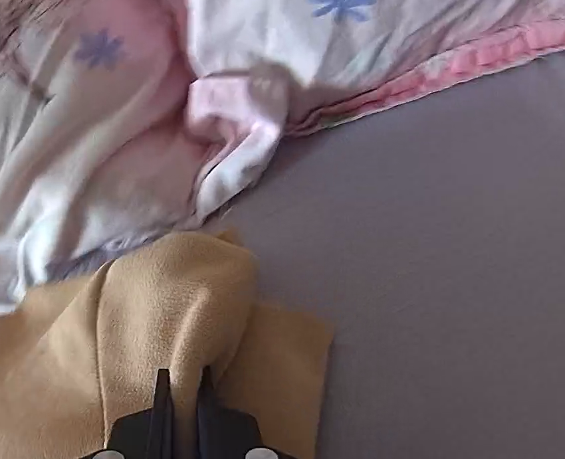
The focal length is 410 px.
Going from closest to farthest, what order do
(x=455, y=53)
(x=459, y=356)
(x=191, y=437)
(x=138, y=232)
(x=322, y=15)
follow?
(x=191, y=437), (x=459, y=356), (x=322, y=15), (x=455, y=53), (x=138, y=232)

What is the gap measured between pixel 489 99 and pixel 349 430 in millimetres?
165

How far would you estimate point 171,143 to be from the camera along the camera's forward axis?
8.70 inches

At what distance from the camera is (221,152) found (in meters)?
0.21

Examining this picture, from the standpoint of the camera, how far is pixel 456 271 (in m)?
0.15

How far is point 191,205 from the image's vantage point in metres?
0.22

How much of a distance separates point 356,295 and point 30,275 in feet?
0.71

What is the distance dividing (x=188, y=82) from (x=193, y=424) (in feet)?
0.61

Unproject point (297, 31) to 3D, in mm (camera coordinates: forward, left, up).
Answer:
(166, -11, 87)

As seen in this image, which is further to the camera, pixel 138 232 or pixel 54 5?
pixel 138 232

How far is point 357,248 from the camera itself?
172mm

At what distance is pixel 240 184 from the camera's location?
0.21 metres

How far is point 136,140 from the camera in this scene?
21.2cm

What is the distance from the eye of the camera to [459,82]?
19.6cm

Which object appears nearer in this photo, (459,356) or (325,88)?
(459,356)

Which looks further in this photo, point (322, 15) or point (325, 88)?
point (325, 88)

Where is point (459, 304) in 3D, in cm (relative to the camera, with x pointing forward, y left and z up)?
(13.8, -6.6, -2.5)

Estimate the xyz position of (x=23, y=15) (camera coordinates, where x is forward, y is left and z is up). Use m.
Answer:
(0.159, 0.123, 0.117)

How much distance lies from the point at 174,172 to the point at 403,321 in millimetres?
143

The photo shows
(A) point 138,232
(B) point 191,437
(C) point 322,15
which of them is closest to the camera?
(B) point 191,437

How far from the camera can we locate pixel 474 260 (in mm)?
145

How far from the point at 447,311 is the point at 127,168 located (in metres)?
0.17

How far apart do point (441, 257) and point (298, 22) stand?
11.1cm
